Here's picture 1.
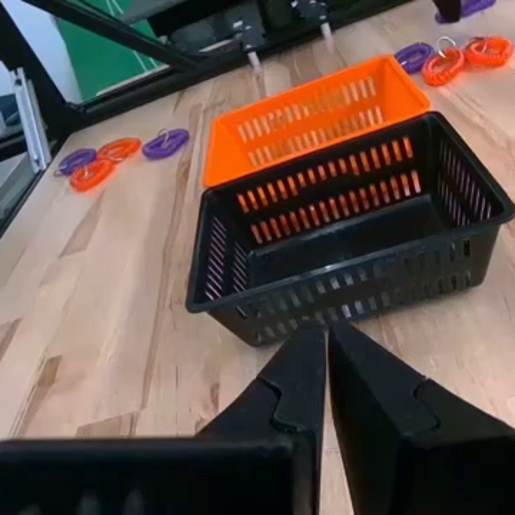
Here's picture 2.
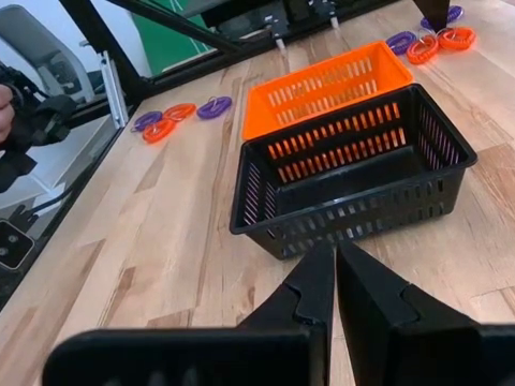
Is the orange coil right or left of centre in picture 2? right
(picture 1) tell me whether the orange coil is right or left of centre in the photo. right
